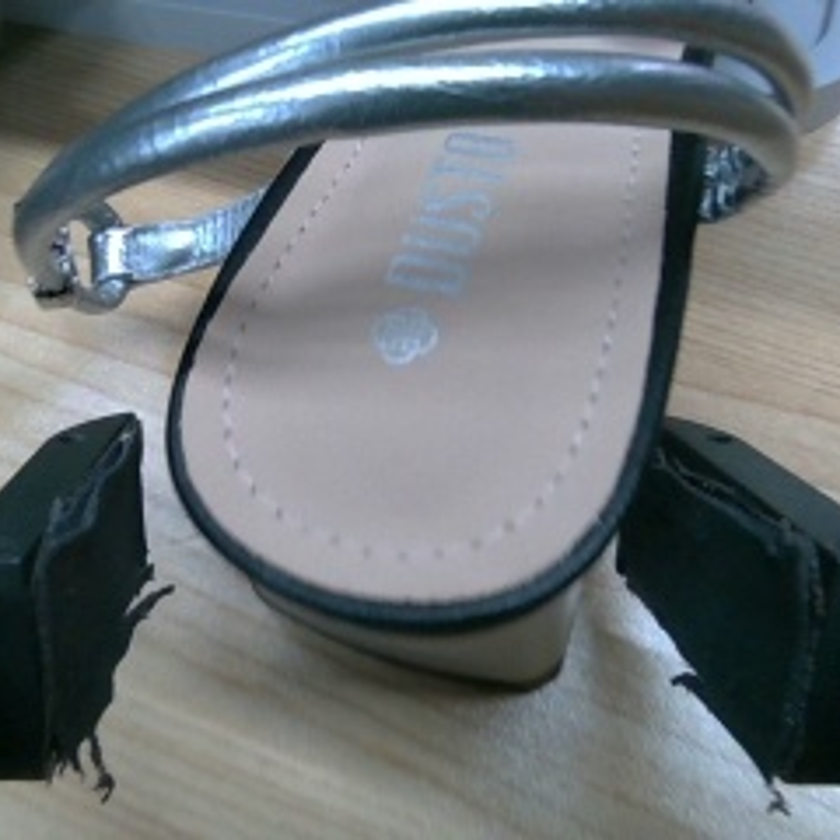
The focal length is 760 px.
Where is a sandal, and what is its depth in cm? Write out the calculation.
Pixel: (428, 362)
Endpoints: (114, 120), (665, 380)
Apparent size = sqrt((665 - 114)^2 + (380 - 120)^2) = 609 px
Physical size ≈ 6.1 cm
Depth = focal length * physical size / apparent size = 760 * 6.1 / 609 = 7.6 cm
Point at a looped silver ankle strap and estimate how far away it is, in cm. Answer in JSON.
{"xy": [362, 75], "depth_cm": 6.4}
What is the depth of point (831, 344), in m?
0.13
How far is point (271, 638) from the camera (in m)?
0.12
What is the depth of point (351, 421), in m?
0.08
